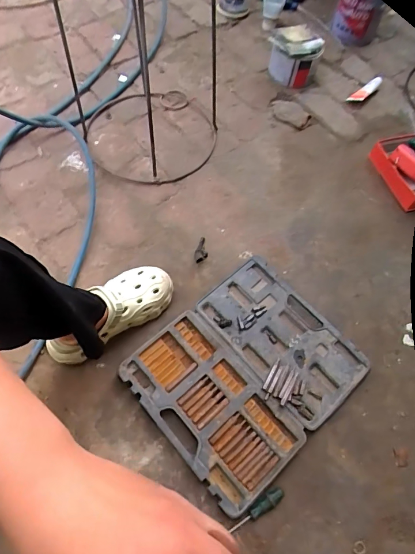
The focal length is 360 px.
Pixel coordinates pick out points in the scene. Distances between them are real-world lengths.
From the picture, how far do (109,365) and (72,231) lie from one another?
0.349m

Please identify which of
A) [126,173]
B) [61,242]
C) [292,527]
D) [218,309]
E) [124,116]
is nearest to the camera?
[292,527]

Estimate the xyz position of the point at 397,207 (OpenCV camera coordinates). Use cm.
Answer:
(49.2, -18.0, 93.7)

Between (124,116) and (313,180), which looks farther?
(124,116)

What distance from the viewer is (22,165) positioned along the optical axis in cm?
93.7

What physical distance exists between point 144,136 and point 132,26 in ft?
1.746

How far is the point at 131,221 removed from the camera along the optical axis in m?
0.885

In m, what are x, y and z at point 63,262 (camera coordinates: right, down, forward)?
(-0.322, -0.031, 0.805)

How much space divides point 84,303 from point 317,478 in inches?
20.41

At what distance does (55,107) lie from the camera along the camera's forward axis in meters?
1.038

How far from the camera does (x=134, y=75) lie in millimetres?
1104

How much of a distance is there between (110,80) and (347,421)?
44.46 inches

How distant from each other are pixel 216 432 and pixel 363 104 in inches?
40.95

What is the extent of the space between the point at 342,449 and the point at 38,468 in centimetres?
63.2

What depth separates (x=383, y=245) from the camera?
0.886 metres

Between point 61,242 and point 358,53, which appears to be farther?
point 358,53

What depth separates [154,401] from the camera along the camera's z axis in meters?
0.673

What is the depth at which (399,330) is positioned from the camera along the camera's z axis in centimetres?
78.3

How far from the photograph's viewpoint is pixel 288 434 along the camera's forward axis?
665 millimetres

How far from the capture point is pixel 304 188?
94.5 centimetres

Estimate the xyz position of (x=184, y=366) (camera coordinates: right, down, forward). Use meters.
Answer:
(-0.045, 0.176, 0.711)

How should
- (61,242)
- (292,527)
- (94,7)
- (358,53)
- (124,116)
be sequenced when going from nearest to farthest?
1. (292,527)
2. (61,242)
3. (124,116)
4. (358,53)
5. (94,7)

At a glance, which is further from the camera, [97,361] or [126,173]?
[126,173]
